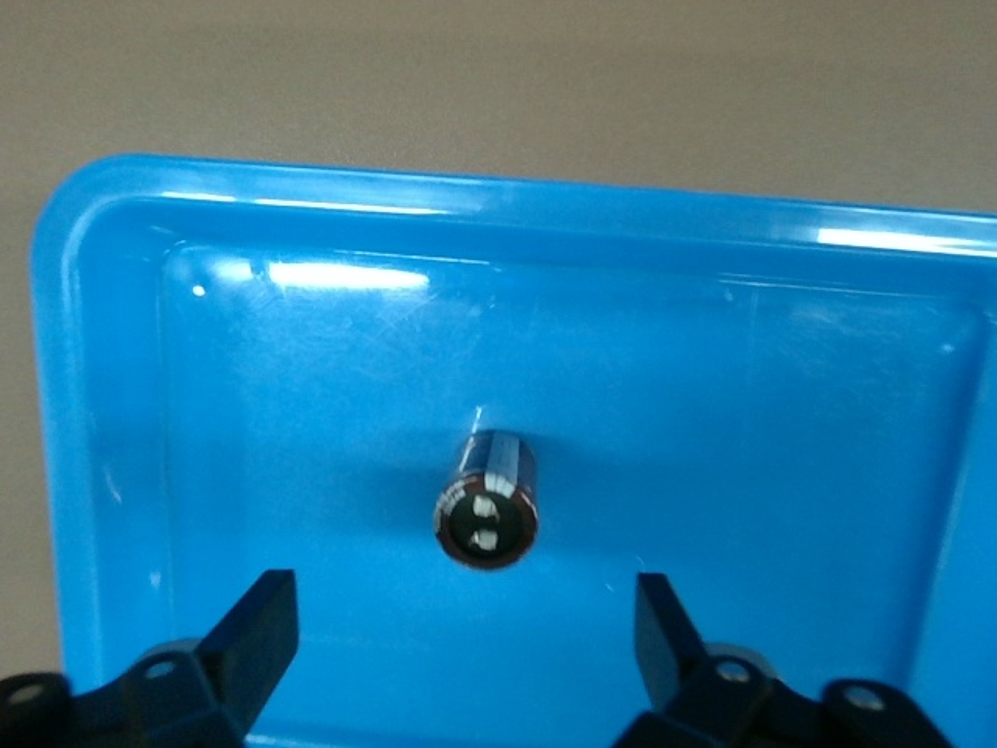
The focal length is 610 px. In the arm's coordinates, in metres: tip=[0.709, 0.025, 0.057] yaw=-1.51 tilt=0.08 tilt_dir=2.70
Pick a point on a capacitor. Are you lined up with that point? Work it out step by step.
Capacitor: at (486, 522)
Where the gripper would land: (481, 524)
Error right in the picture ≈ 0.006 m
Error up in the picture ≈ 0.020 m
Picture right, in the arm's axes = (cos(yaw), sin(yaw)) = (cos(-1.51), sin(-1.51)) = (0.061, -0.998)
Picture up, in the arm's axes = (-sin(yaw), cos(yaw)) = (0.998, 0.061)
Move = error right × picture right + error up × picture up = 0.006 × (0.061, -0.998) + 0.020 × (0.998, 0.061) = (0.020, -0.005) m
Target = tip + move = (0.709, 0.025) + (0.020, -0.005) = (0.729, 0.020) m
Length of the move = √(0.020² + (-0.005)²) = 0.021 m
Lined up (within 0.02 m)? 0.021 ≥ 0.02, so no
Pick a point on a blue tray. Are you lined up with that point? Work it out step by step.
Blue tray: at (745, 385)
Where the gripper would land: (481, 524)
Error right in the picture ≈ 0.093 m
Error up in the picture ≈ 0.050 m
Picture right, in the arm's axes = (cos(yaw), sin(yaw)) = (cos(-1.51), sin(-1.51)) = (0.061, -0.998)
Picture up, in the arm's axes = (-sin(yaw), cos(yaw)) = (0.998, 0.061)
Move = error right × picture right + error up × picture up = 0.093 × (0.061, -0.998) + 0.050 × (0.998, 0.061) = (0.056, -0.090) m
Target = tip + move = (0.709, 0.025) + (0.056, -0.090) = (0.765, -0.065) m
Length of the move = √(0.056² + (-0.090)²) = 0.106 m
Lined up (within 0.02 m)? 0.106 ≥ 0.02, so no
